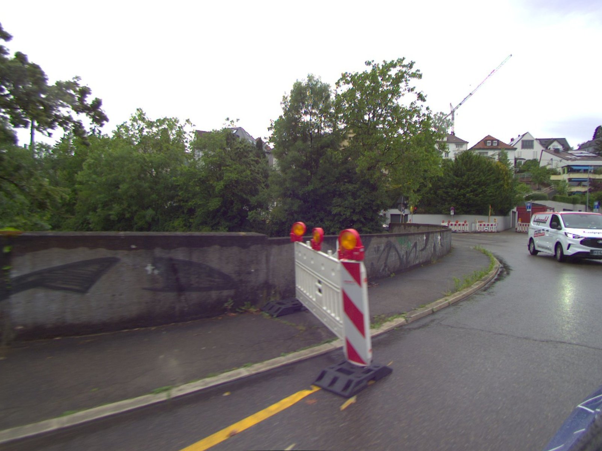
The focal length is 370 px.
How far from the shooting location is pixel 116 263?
4613 mm

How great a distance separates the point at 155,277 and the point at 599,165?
3983 inches

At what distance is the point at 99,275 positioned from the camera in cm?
452

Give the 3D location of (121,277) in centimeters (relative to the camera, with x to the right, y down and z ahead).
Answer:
(-227, 63, 465)

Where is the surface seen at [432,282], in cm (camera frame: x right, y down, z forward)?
(294, 122, 846)

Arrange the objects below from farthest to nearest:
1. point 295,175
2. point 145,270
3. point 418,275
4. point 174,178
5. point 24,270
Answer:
point 174,178, point 295,175, point 418,275, point 145,270, point 24,270

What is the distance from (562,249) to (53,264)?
16773 millimetres

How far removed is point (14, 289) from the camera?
4090mm

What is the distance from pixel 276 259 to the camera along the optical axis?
6.06m

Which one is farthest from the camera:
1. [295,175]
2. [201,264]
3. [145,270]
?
[295,175]

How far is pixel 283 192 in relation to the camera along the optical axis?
31858mm

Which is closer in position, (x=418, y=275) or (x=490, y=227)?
(x=418, y=275)

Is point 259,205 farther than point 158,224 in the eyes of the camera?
No

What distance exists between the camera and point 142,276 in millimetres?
4781

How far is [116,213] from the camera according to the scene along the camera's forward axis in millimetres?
42272

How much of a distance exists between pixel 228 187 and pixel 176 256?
3574cm

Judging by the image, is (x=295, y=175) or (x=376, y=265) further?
(x=295, y=175)

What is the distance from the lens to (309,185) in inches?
1172

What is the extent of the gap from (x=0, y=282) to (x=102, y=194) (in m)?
39.9

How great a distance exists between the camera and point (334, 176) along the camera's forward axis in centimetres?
3073

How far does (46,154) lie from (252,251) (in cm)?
5169

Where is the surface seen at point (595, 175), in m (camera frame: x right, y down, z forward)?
(62.17, -10.22, 80.66)

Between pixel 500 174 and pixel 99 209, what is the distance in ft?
153
